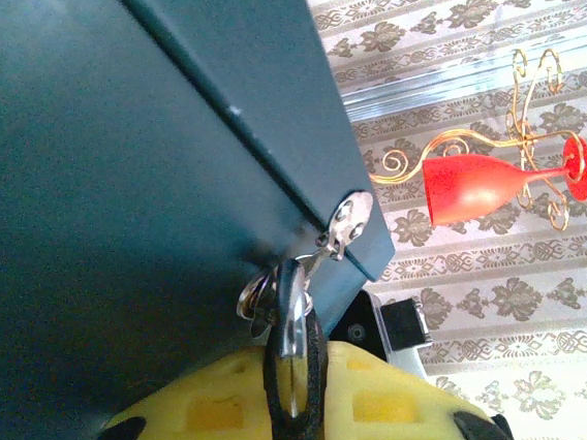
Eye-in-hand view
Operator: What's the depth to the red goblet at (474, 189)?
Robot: I'd estimate 45.5 cm.
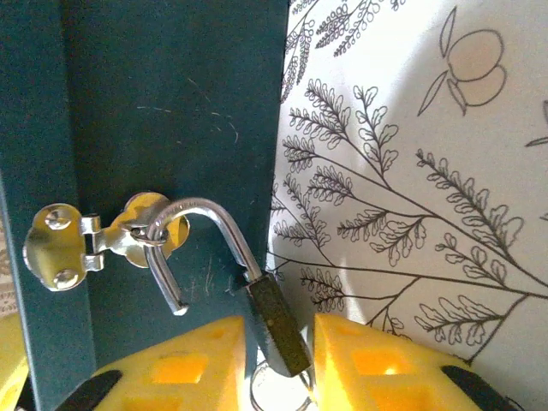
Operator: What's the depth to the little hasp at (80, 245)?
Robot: I'd estimate 8.0 cm.
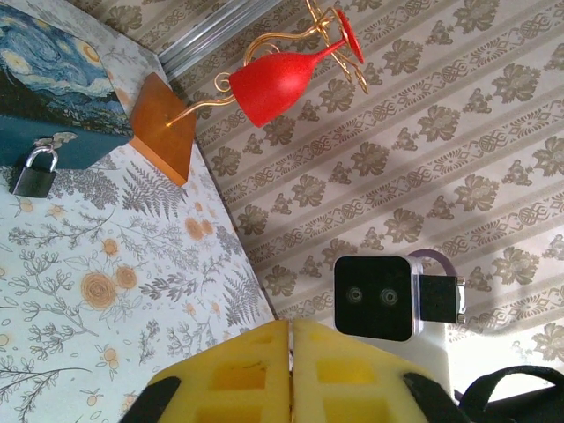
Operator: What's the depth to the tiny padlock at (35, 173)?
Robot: I'd estimate 31.4 cm.
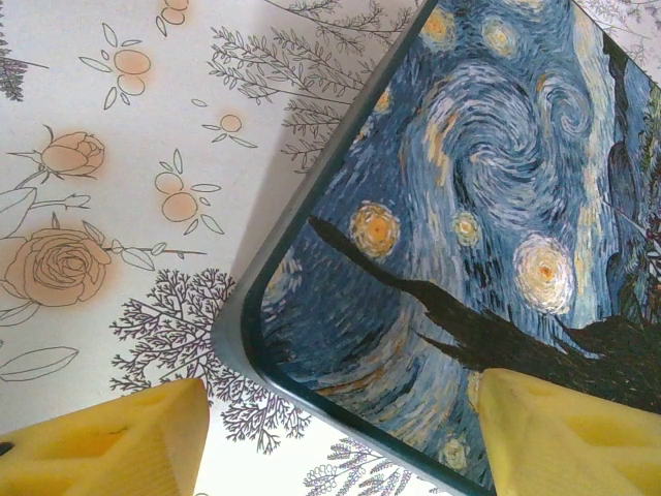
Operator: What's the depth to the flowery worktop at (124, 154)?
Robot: I'd estimate 14.7 cm.
